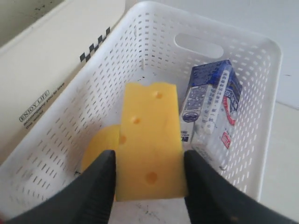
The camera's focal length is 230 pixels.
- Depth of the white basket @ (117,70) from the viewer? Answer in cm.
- About 24.1 cm from the camera.
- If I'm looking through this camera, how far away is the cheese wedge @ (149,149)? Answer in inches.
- The camera is 4.3 in from the cheese wedge @ (149,149).
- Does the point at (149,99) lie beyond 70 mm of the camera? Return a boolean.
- True
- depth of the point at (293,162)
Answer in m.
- 0.245 m.
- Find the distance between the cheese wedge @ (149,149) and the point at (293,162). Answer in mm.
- roughly 208 mm
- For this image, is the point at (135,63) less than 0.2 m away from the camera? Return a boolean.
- False
